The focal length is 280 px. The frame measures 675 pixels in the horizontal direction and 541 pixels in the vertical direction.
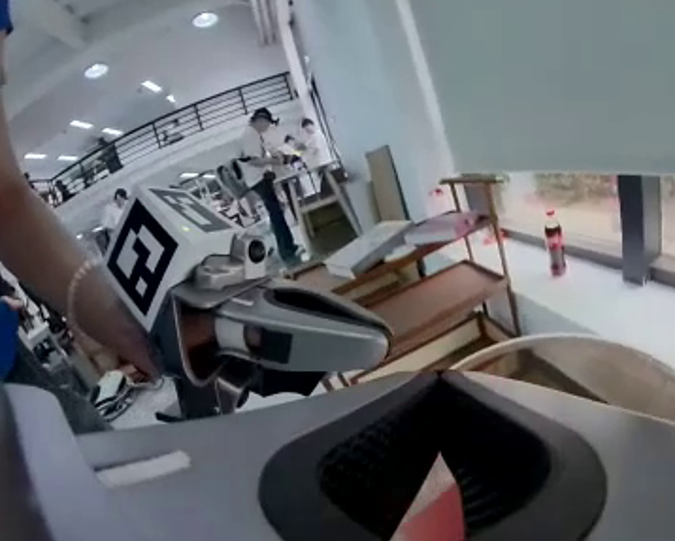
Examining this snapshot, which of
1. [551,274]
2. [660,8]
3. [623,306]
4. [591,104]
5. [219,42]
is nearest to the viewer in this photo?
[660,8]

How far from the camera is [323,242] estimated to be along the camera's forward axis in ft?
9.596

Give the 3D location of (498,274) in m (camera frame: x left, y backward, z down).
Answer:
(-0.525, -0.845, 0.025)

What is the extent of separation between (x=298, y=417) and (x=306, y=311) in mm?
114

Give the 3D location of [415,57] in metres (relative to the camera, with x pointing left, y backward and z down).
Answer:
(-0.306, -1.107, -1.018)

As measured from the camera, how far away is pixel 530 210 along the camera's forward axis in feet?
3.535

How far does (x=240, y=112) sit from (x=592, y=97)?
18.685 ft

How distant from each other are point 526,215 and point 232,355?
1.358m

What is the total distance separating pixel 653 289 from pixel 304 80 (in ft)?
17.195

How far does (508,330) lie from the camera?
3.188 feet

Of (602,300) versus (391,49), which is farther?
(391,49)

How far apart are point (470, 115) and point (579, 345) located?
0.957m

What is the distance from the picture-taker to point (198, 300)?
177 millimetres

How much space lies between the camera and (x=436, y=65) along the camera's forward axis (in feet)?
3.320

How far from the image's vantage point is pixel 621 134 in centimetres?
38.8

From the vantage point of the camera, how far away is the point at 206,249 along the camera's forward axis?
0.656ft

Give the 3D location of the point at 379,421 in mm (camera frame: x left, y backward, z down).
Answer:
(-10, -82, 45)

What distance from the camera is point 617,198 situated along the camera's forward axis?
598 millimetres

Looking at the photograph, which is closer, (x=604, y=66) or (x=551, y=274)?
(x=604, y=66)

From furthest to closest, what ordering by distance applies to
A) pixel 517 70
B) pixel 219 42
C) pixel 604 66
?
pixel 219 42
pixel 517 70
pixel 604 66

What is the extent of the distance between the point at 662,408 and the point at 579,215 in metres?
0.791

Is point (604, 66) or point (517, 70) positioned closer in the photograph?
point (604, 66)

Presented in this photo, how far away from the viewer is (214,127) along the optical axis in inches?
199.61
